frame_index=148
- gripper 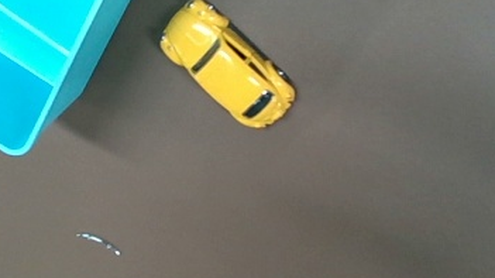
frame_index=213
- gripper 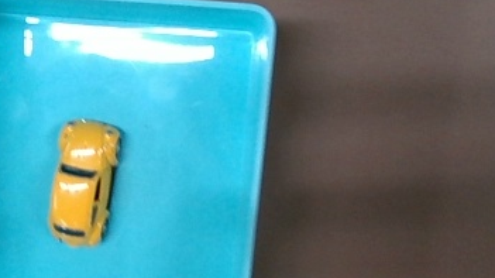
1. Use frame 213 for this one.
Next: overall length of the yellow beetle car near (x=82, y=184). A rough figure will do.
10 cm, roughly.
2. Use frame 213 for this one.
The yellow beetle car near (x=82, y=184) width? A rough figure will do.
Close to 4 cm.
